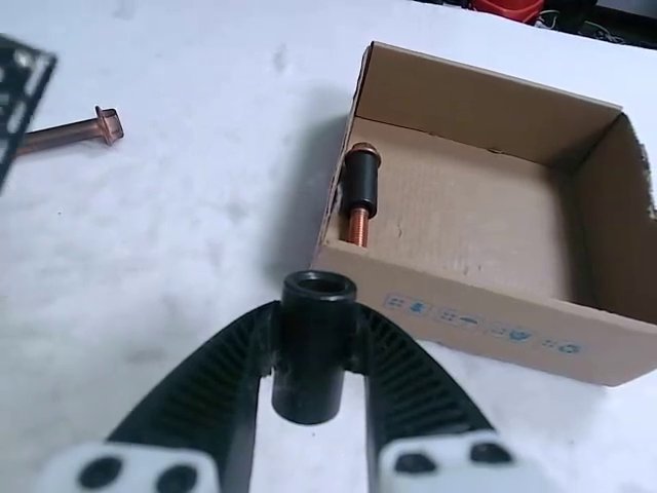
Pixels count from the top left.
Measured from the camera, the farther of pixel (25, 257) and pixel (321, 337) is pixel (25, 257).
Measured from the camera, the farther of pixel (218, 383) and pixel (647, 283) is pixel (647, 283).
Measured from the camera, the farther of pixel (288, 176) and pixel (130, 36) is pixel (130, 36).
The estimated distance from pixel (218, 383) to pixel (130, 36) is 25.6 centimetres.
